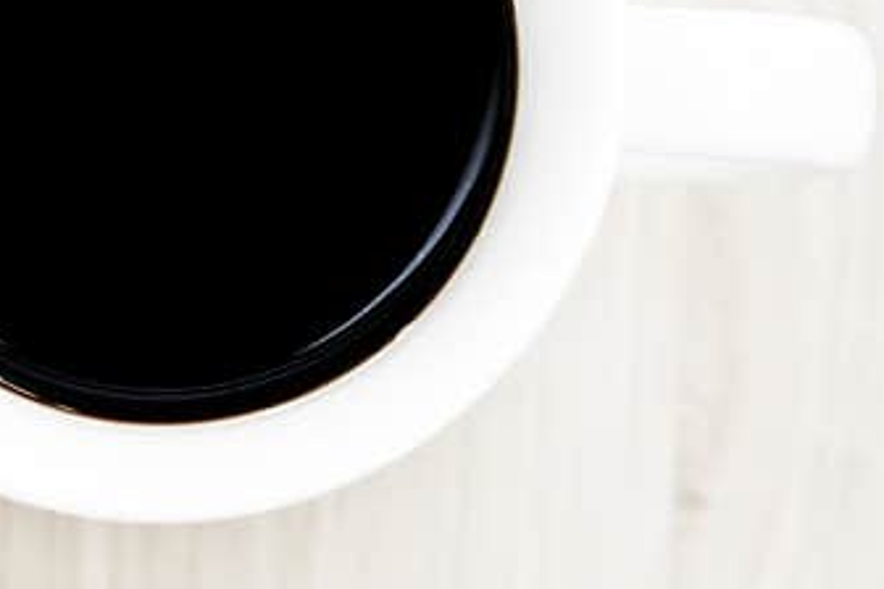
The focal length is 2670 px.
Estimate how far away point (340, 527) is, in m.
0.318
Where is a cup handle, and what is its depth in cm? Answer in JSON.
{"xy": [743, 95], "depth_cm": 26.4}
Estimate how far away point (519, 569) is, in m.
0.320
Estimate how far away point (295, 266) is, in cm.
29.5
